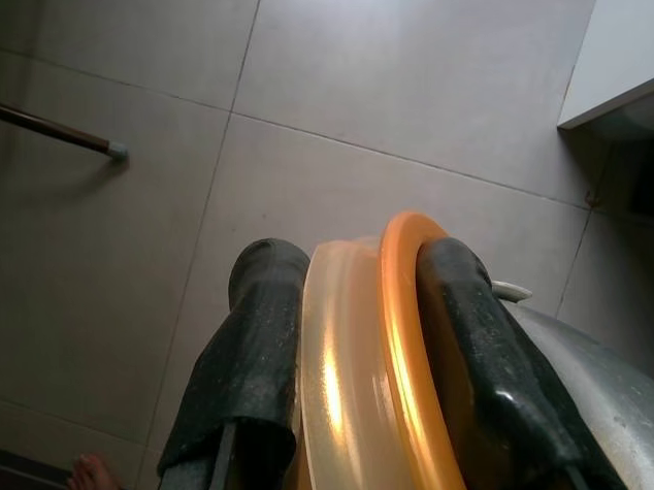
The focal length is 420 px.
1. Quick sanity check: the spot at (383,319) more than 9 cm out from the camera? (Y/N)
N
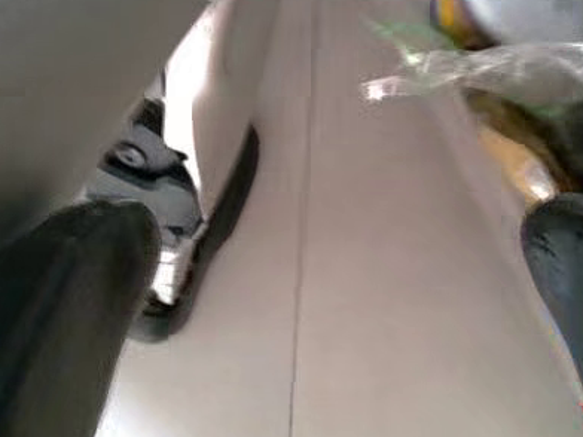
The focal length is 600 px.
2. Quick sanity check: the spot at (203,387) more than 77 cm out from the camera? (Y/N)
N
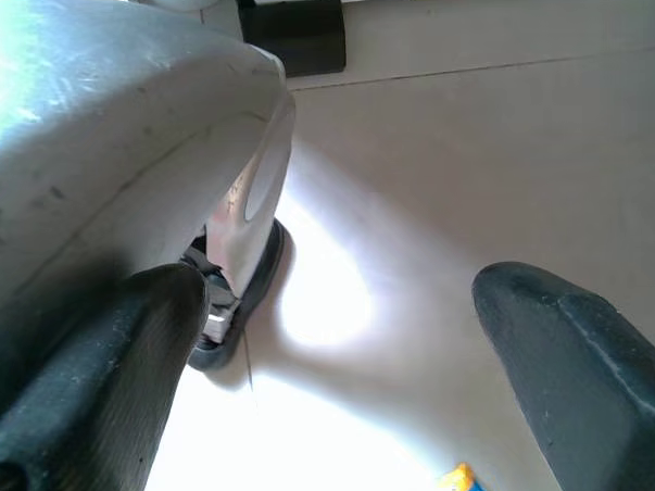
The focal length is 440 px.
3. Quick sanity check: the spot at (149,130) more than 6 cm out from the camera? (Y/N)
Y
